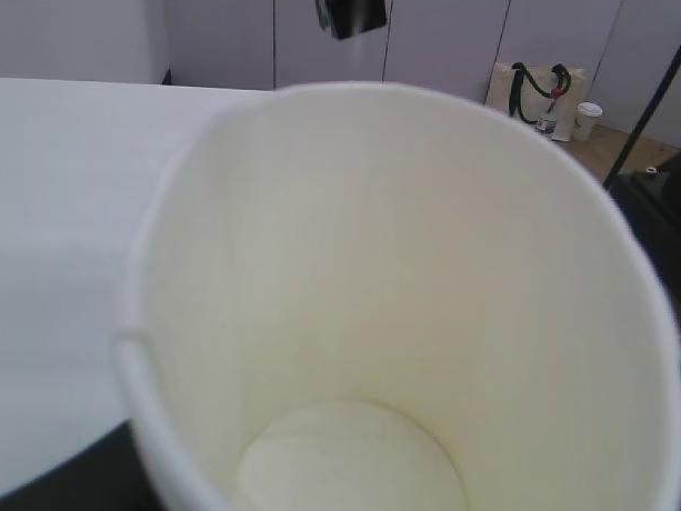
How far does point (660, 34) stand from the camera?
218.6cm

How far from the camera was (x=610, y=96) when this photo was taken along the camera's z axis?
238.2 centimetres

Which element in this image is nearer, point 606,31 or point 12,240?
point 12,240

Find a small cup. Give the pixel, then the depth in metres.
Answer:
[588,116], 2.359 metres

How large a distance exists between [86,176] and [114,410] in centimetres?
18.2

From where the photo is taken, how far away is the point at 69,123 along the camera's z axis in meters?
0.395

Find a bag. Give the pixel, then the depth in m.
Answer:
[534, 93], 2.408 m

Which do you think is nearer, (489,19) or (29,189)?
(29,189)

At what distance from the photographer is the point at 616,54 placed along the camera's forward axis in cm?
228.1

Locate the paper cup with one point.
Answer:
(410,326)

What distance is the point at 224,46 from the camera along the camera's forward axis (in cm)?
207.2

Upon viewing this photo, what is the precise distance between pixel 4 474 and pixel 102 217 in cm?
15.4

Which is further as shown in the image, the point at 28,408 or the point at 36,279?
the point at 36,279

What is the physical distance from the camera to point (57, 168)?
349mm

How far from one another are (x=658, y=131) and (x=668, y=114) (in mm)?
76

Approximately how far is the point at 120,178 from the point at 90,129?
7.4 cm

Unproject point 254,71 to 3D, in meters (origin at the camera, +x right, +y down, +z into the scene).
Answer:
(-0.339, -0.728, 2.152)

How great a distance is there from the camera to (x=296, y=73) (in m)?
2.202

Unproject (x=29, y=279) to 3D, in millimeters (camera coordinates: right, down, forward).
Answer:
(-152, 12, 271)

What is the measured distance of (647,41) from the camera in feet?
7.263
